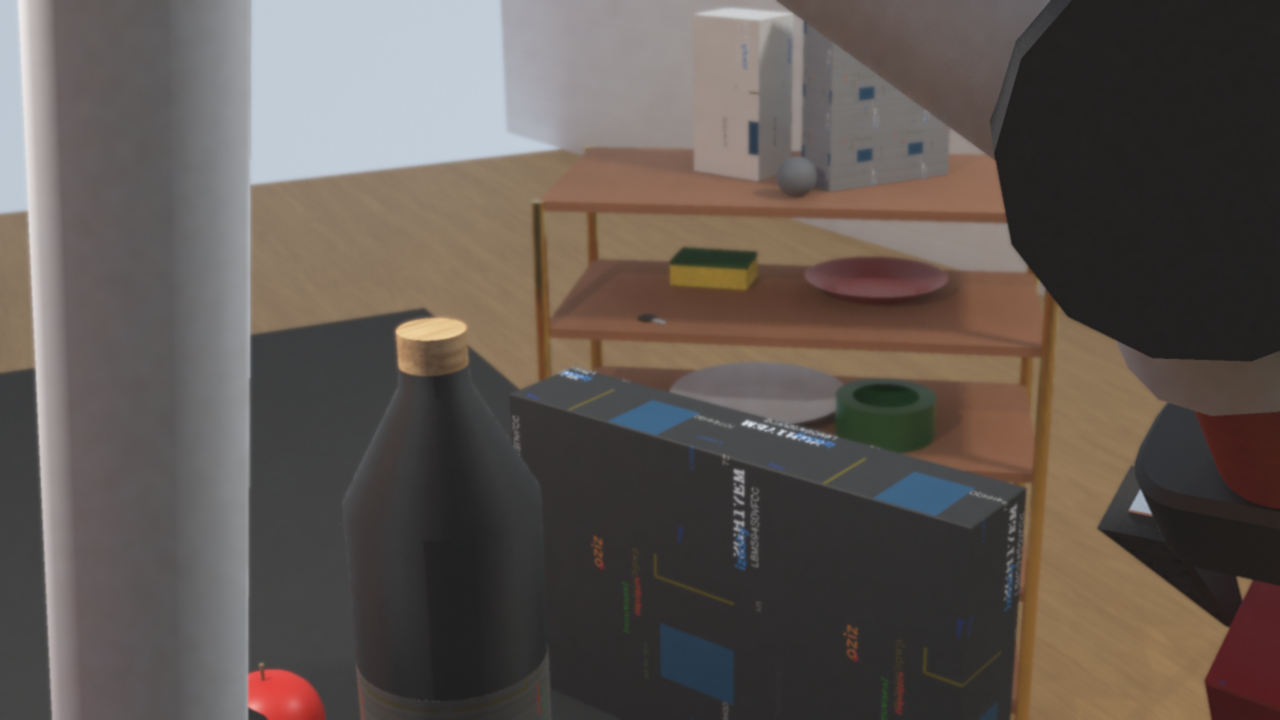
- Which is more close to camera, pixel (987, 64) or pixel (618, 614)?
- Pixel (987, 64)
- How far away does the box at pixel (763, 564) sit from the point where this was shot?
- Around 84.5cm
- Distance from camera to pixel (440, 606) minus distance to pixel (216, 337): what is it?
- Around 14.5cm
- Can you tell how far pixel (819, 702) is from the camera?
- Around 84.7cm
- Depth of pixel (354, 707) from the viewer?
- Around 97.0cm
- Next, the distance between pixel (987, 64) and the box at pixel (763, 564).
- Around 51.7cm
- distance camera pixel (655, 332)
- Around 172.7cm
